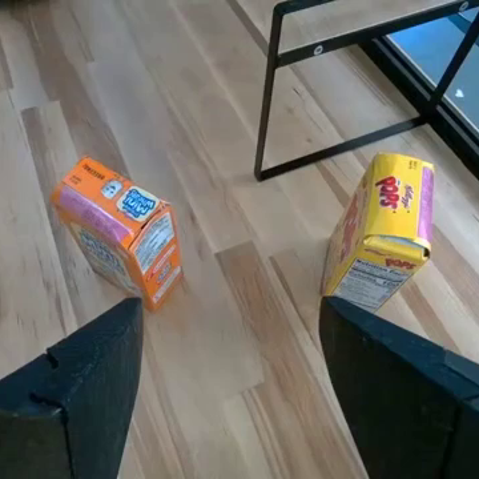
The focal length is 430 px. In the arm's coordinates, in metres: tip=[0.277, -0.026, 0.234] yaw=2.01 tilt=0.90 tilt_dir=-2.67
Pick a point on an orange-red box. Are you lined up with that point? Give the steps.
Orange-red box: at (119, 232)
Spot straight below the gripper: (225, 434)
Gap right in the picture ≈ -0.063 m
Gap up in the picture ≈ 0.100 m
Picture right, in the arm's axes = (cos(yaw), sin(yaw)) = (cos(2.01), sin(2.01)) = (-0.425, 0.905)
Picture up, in the arm's axes = (-sin(yaw), cos(yaw)) = (-0.905, -0.425)
Move = gap right * picture right + gap up * picture up = -0.063 * (-0.425, 0.905) + 0.100 * (-0.905, -0.425) = (-0.064, -0.100) m
Target = tip + move = (0.277, -0.026) + (-0.064, -0.100) = (0.213, -0.126) m
Length of the move = sqrt((-0.064)^2 + (-0.100)^2) = 0.119 m
Lined up (within 0.02 m)? 0.119 >= 0.02, so no
